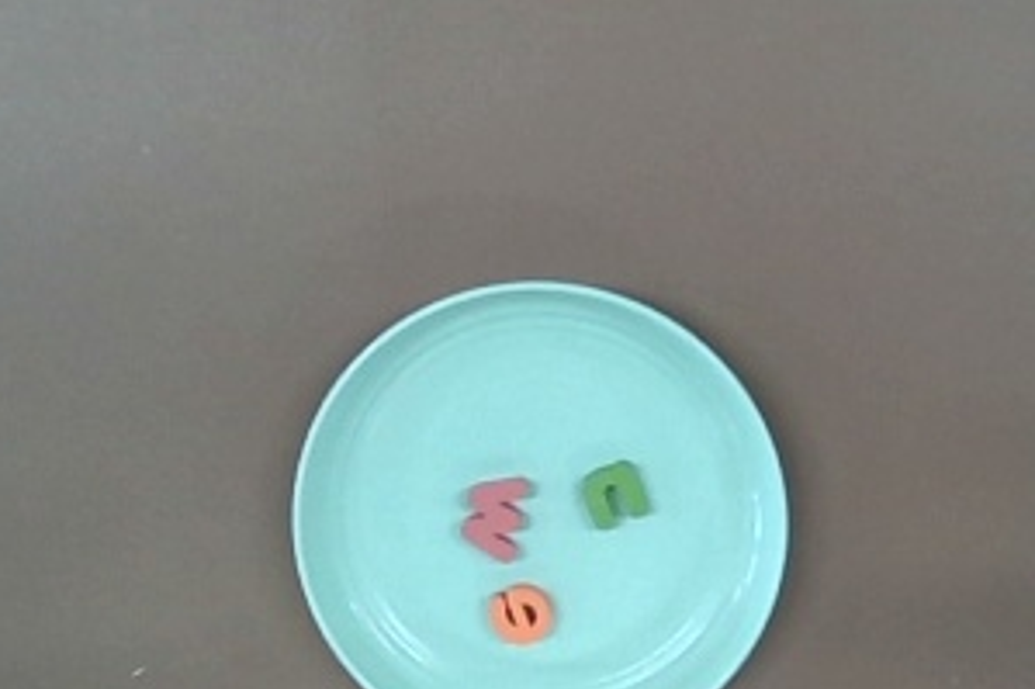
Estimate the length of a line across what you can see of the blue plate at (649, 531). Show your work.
Real size ≈ 19.8 cm
Edge pixels: (295, 522), (787, 522)
Size in the image = 787 − 295 = 492 px
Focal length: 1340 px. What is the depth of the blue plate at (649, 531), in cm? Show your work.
Depth = focal length × real size / size in the image = 1340 × 19.8 / 492 = 53.9 cm
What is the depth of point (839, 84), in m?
0.525
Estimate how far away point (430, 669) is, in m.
0.564
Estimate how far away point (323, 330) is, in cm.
55.0
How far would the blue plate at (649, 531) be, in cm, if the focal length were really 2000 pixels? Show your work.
Depth = focal length × real size / size in the image = 2000 × 19.8 / 492 = 80.5 cm
